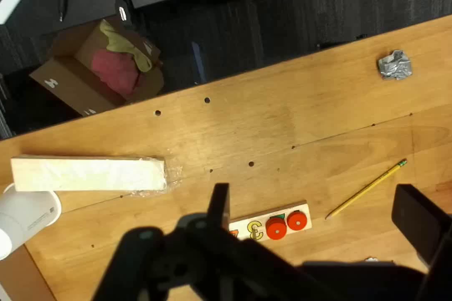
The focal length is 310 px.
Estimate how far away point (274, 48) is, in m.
1.404
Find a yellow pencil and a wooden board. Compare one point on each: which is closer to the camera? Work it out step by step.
Yellow pencil: at (403, 162), depth ≈ 55.3 cm
Wooden board: at (44, 174), depth ≈ 47.0 cm
Depths: 47.0 < 55.3
Answer: wooden board
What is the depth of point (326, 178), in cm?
55.6
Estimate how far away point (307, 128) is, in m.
0.520
